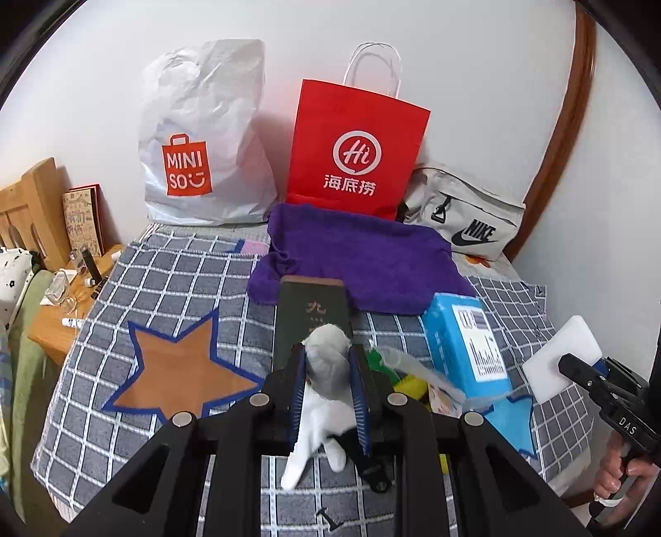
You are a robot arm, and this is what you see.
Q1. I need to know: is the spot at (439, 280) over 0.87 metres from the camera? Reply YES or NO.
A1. NO

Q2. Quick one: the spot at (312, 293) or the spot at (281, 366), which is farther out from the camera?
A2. It's the spot at (312, 293).

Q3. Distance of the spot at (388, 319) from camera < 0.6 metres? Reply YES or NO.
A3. YES

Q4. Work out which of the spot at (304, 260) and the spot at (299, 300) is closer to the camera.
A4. The spot at (299, 300), it seems.

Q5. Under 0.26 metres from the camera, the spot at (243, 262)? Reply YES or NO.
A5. NO

